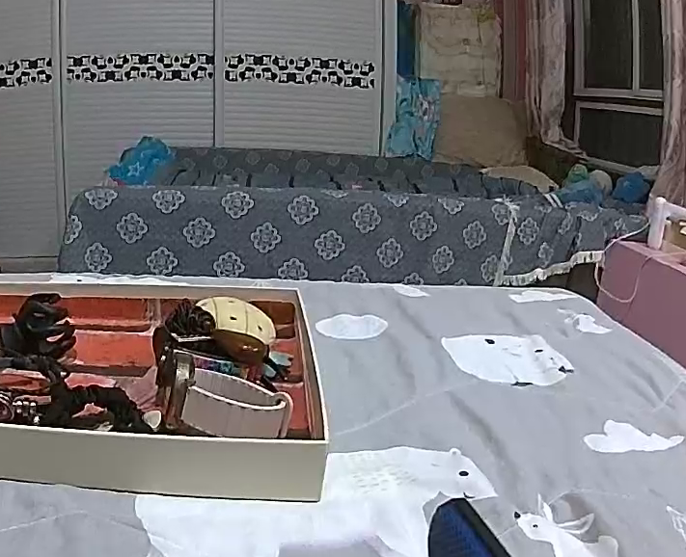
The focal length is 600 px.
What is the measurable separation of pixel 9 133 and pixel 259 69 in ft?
5.085

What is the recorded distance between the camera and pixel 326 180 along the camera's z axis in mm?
3036

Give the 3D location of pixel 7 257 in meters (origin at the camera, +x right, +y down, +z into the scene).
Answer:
(-2.028, -0.163, 3.233)

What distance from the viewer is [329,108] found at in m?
3.522

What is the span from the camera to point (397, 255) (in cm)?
168.9

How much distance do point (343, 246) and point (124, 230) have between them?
23.39 inches

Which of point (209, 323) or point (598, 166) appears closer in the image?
point (209, 323)

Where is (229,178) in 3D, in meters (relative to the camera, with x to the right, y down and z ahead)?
(-0.558, -0.507, 2.943)

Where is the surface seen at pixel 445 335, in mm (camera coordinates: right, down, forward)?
(87, 46, 495)

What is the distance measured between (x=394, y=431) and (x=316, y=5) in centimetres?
345.8

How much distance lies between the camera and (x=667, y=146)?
2.235 m

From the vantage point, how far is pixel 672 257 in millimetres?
1617

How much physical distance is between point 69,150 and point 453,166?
89.96 inches

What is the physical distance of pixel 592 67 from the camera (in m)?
3.259

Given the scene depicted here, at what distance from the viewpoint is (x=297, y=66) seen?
3414mm

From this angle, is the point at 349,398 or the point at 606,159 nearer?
the point at 349,398

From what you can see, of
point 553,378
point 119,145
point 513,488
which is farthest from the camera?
point 119,145

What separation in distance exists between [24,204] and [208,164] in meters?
1.202

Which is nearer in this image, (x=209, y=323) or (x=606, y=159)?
(x=209, y=323)

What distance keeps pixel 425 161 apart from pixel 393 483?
136.50 inches

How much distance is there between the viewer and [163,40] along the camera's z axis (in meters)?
3.202

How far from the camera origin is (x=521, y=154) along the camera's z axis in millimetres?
3650

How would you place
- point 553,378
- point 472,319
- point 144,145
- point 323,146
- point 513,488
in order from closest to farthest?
point 513,488 < point 553,378 < point 472,319 < point 144,145 < point 323,146
